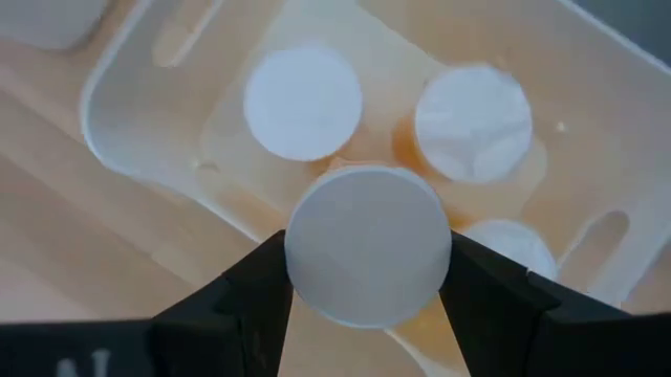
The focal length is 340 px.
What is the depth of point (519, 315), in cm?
6.4
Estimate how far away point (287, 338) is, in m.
0.20
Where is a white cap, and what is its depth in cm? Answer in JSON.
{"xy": [367, 246], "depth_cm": 9.1}
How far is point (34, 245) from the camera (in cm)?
20.0
